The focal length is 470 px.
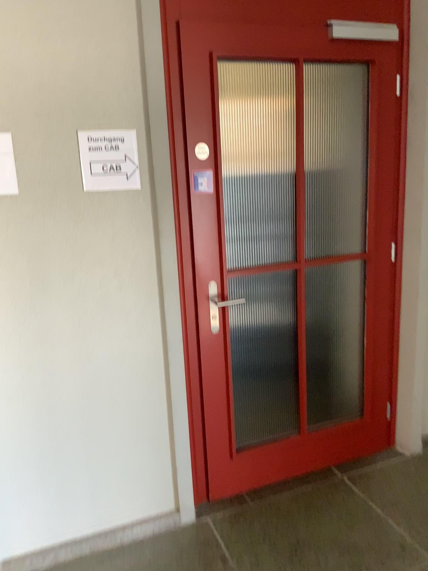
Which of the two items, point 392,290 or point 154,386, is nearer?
point 154,386

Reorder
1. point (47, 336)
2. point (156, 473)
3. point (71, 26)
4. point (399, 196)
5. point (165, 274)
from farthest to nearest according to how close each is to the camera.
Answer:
point (399, 196) → point (156, 473) → point (165, 274) → point (47, 336) → point (71, 26)

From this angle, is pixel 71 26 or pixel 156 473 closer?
pixel 71 26

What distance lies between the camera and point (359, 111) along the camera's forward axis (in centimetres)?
227

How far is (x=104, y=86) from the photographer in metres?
1.72

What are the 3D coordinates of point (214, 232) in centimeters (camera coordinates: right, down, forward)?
(0, -20, 203)

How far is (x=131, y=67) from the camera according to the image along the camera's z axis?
1.74 meters

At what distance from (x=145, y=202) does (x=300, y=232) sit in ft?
2.53

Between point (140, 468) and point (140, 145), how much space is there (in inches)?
53.5

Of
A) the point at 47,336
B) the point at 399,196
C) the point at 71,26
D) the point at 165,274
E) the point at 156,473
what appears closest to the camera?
the point at 71,26

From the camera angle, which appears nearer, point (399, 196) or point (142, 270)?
point (142, 270)

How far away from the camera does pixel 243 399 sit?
2266 millimetres

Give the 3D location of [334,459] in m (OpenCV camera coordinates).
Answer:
(0.64, 0.95, 2.50)

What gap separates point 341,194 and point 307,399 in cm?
109

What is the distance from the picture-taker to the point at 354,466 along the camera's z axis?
8.14 feet

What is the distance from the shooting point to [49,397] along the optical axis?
1.86 m

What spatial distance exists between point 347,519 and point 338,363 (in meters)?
0.84

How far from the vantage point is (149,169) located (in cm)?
181

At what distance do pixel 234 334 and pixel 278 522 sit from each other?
85 centimetres

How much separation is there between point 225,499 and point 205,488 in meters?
0.11

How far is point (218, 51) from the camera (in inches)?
74.7

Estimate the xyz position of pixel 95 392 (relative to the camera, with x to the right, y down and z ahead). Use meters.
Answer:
(-0.48, 0.46, 1.93)

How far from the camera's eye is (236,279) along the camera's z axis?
6.98 ft
